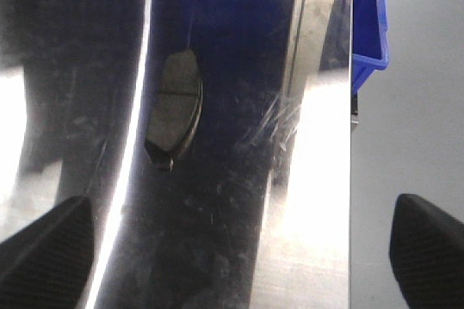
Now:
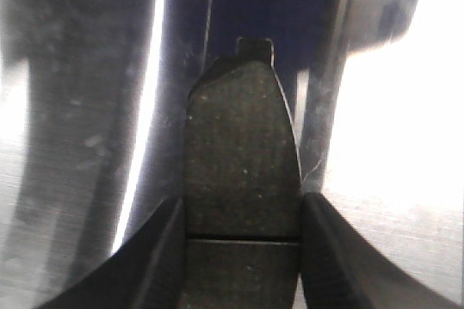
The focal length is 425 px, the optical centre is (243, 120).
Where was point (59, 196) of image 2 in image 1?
[51, 156]
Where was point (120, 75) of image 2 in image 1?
[105, 79]
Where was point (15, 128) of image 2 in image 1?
[21, 112]
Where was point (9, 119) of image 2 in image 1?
[17, 106]
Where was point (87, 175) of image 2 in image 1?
[74, 142]
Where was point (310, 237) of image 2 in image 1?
on the gripper
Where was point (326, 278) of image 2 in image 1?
on the gripper
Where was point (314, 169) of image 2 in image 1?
[244, 140]
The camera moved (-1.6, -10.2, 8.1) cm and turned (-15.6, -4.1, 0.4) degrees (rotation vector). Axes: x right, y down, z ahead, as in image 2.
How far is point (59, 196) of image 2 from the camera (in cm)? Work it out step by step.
In image 1: (51, 156)
Lens distortion: small
Without the rotation = (51, 156) rotated by (15.6, 4.1, -0.4) degrees = (84, 41)
Shift in y = 41 − 196 = -155 px
Pixels from centre = 41 − 120 = -79 px
Depth = (focal length × move down − pixels from centre × move ahead) ÷ shift = (425 × (-10.2) − (-79) × 8.1) ÷ (-155) = (-4335 − (-639.9)) ÷ (-155) = -3695.1 ÷ (-155) = 23.8 cm
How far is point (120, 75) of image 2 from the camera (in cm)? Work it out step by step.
In image 1: (105, 79)
Lens distortion: small
Without the rotation = (105, 79) rotated by (15.6, 4.1, -0.4) degrees = (130, -41)
Shift in y = -41 − 75 = -116 px
Pixels from centre = -41 − 120 = -161 px
Depth = (focal length × move down − pixels from centre × move ahead) ÷ shift = (425 × (-10.2) − (-161) × 8.1) ÷ (-116) = (-4335 − (-1304.1)) ÷ (-116) = -3030.9 ÷ (-116) = 26.1 cm
